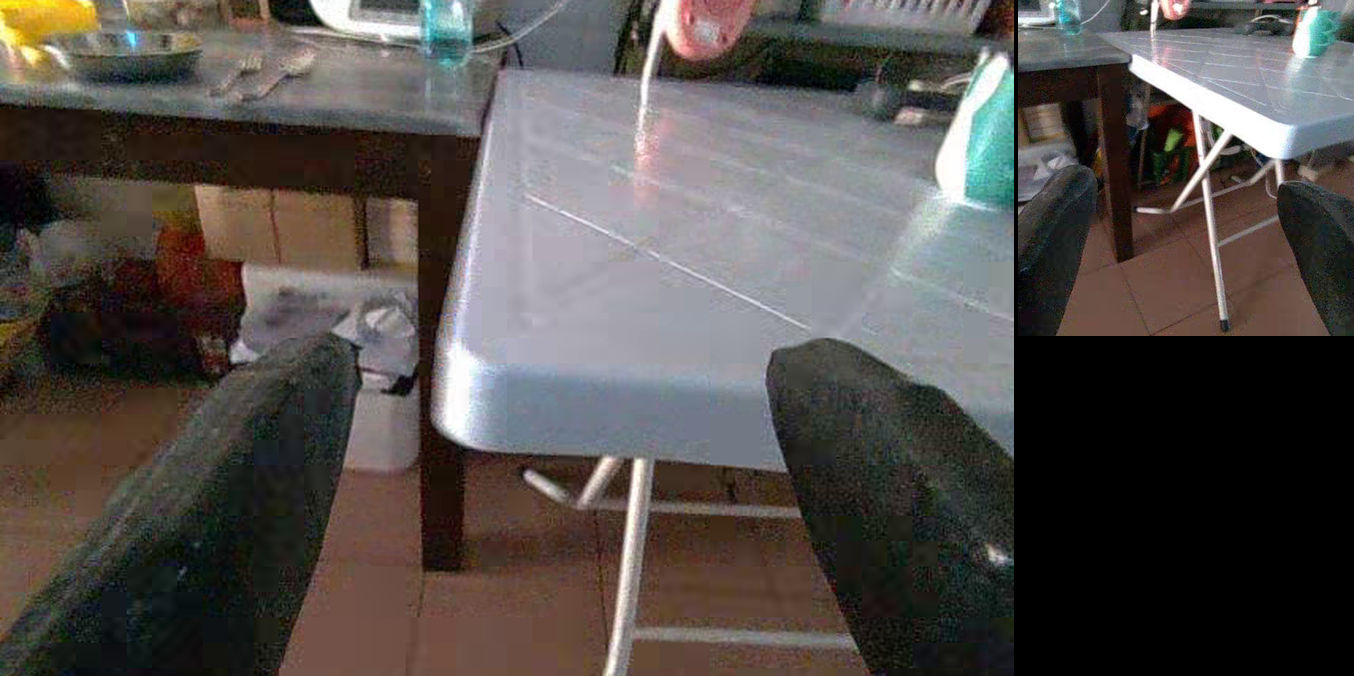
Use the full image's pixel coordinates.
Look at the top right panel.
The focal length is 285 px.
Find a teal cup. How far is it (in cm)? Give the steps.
Pixel: (1315, 31)
Opposite edges: (1295, 28), (1335, 39)
Size in pixels = √((1335 - 1295)² + (39 - 28)²) = 41 px
Actual size ≈ 9.2 cm
Distance from the camera = focal length × actual size / size in pixels = 285 × 9.2 / 41 = 64.0 cm
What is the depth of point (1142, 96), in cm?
97.1
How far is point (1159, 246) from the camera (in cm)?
110.7
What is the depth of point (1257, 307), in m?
0.910
